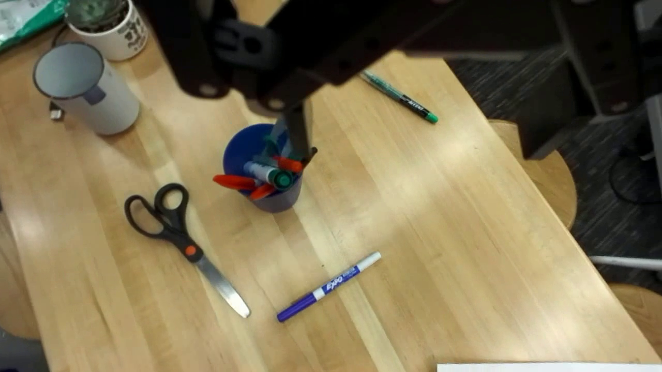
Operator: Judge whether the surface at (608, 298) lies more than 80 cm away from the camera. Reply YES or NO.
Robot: NO
